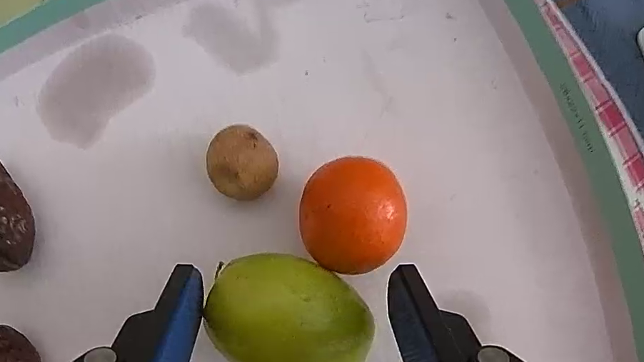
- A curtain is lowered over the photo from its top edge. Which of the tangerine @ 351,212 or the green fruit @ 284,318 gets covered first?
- the tangerine
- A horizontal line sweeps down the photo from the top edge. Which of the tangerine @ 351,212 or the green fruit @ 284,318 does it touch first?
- the tangerine
